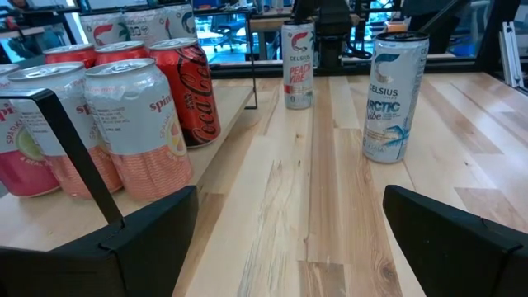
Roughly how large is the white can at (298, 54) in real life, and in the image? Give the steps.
True size ≈ 15.7 cm
Endpoints: (298, 23), (298, 108)
Size in the image = 108 - 23 = 85 px
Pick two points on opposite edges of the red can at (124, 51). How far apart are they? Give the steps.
True size ≈ 5.0 cm
Endpoints: (98, 55), (145, 48)
Size in the image = √((145 - 98)² + (55 - 48)²) = 48 px
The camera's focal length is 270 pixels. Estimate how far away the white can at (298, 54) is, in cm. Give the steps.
Distance = focal length × true size / size in the image = 270 × 15.7 / 85 = 49.9 cm
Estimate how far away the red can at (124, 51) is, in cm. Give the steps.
Distance = focal length × true size / size in the image = 270 × 5.0 / 48 = 28.1 cm
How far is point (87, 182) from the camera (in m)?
0.17
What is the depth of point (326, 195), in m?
0.33
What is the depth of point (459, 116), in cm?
47.4
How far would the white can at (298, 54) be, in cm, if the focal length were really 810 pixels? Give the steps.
Distance = focal length × true size / size in the image = 810 × 15.7 / 85 = 149.6 cm
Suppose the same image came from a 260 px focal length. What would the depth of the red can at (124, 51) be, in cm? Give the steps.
Distance = focal length × true size / size in the image = 260 × 5.0 / 48 = 27.1 cm
